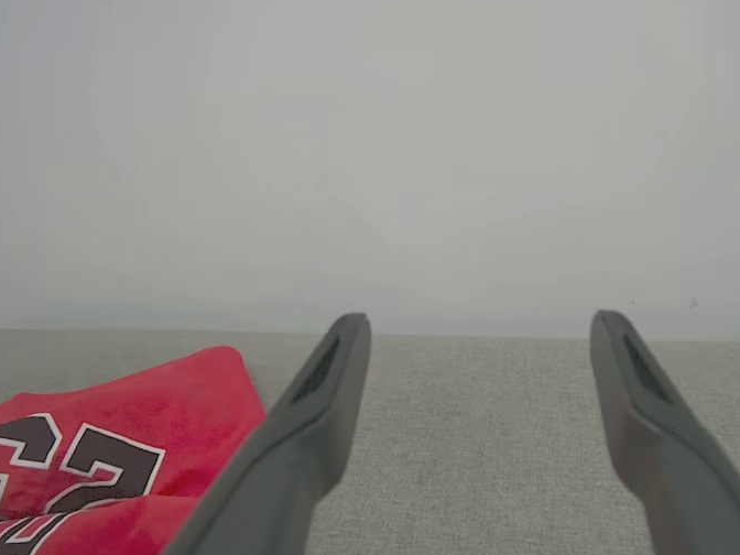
Camera-to-pale wall at pixel (x=425, y=61) range? A rough figure will do.
=> About 0.51 meters
Could you estimate how much farther the point at (x=56, y=0) is from the camera than the point at (x=705, y=20)? A rough figure will do.
=> About 0.12 meters
the depth at the point at (x=338, y=174)? A rough figure will do.
=> About 0.58 meters
Is it the point at (x=470, y=388) or the point at (x=693, y=220) that's farther from the camera?
=> The point at (x=693, y=220)
